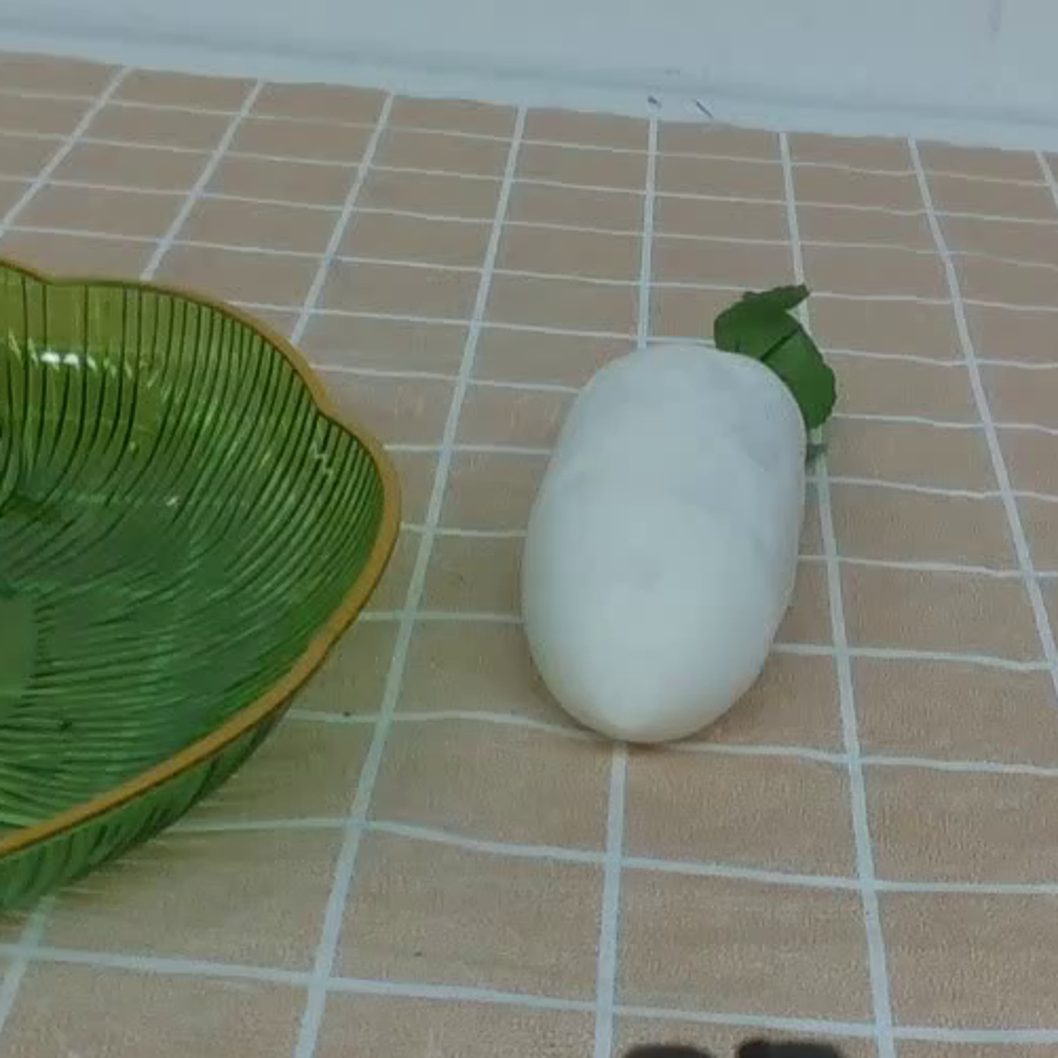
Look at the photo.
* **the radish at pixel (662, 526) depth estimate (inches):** 15
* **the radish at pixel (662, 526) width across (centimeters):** 5
